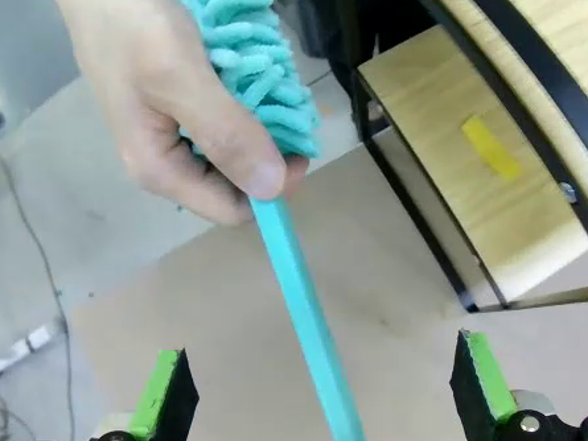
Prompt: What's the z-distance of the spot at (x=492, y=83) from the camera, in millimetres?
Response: about 148 mm

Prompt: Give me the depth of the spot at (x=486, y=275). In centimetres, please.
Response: about 30.0 cm

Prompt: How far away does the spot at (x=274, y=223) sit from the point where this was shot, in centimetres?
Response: about 17.8 cm

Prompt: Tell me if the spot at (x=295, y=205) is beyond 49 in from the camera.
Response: no

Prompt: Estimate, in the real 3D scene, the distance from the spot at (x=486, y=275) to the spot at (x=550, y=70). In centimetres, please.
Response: about 19.3 cm

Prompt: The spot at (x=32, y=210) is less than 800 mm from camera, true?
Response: no

